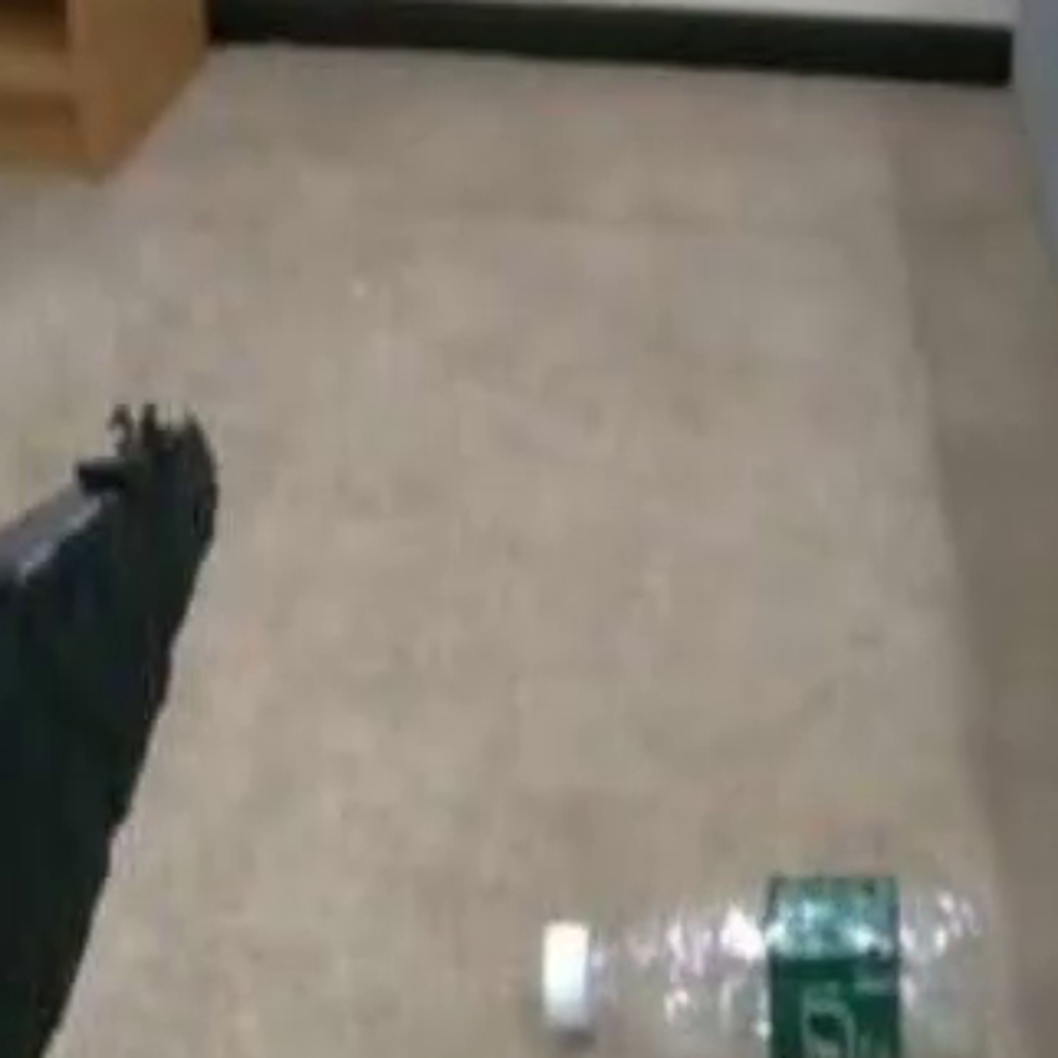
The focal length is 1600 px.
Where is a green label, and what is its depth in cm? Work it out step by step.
Location: (829, 921)
Edge pixels: (771, 984), (899, 980)
Size in the image = √((899 − 771)² + (984 − 980)²) = 128 px
Physical size ≈ 5.1 cm
Distance from the camera = focal length × physical size ÷ size in the image = 1600 × 5.1 ÷ 128 = 63.7 cm
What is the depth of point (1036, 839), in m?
0.791
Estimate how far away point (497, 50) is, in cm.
164.1
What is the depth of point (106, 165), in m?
1.361
